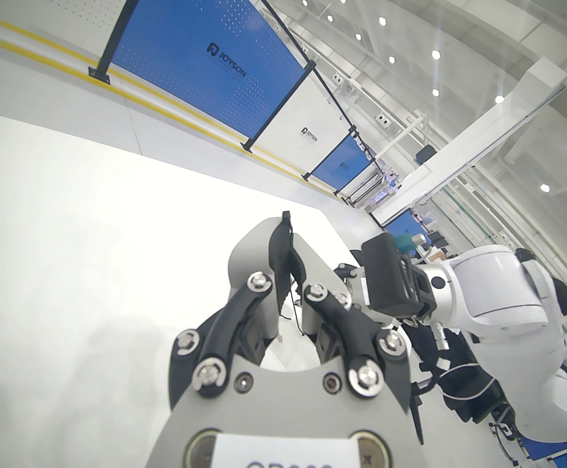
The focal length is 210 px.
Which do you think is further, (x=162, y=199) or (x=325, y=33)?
(x=325, y=33)

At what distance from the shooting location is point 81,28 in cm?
115.6

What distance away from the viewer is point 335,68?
469.2cm

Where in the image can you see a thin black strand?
(295, 310)

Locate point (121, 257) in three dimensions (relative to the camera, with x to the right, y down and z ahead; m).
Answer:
(-0.181, 0.025, 0.221)

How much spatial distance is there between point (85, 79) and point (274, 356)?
2.090m

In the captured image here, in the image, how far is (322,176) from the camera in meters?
3.900

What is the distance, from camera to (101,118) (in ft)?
3.964

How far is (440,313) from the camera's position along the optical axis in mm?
227

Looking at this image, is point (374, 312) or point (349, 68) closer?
point (374, 312)

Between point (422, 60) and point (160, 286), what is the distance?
5987 mm

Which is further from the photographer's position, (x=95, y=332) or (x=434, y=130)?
(x=434, y=130)

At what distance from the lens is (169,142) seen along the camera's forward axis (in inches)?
61.22

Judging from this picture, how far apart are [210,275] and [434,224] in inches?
257.89

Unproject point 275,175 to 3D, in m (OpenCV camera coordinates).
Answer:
(-0.176, -0.771, 2.795)

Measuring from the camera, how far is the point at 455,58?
144.74 inches

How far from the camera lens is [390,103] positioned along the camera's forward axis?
5.008m

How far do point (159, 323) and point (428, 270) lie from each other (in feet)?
0.988
